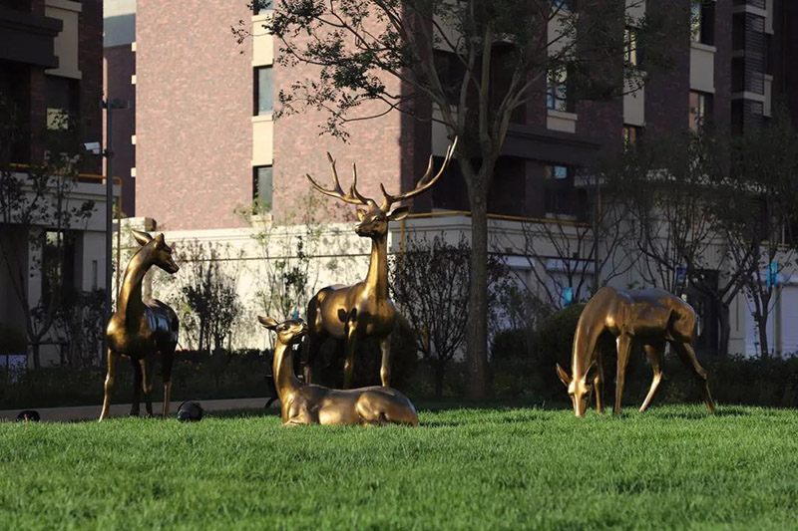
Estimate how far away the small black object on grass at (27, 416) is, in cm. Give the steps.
Edge pixels: (16, 417), (40, 418)
Actual size ≈ 29.4 cm
Apparent size = √((40 - 16)² + (418 - 417)²) = 24 px
Focal length ≈ 1470 px
Depth = focal length × actual size / apparent size = 1470 × 29.4 / 24 = 1800.8 cm
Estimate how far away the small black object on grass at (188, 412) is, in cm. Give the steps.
Edge pixels: (176, 411), (204, 411)
Actual size ≈ 31.2 cm
Apparent size = 204 - 176 = 28 px
Depth = focal length × actual size / apparent size = 1470 × 31.2 / 28 = 1638.0 cm
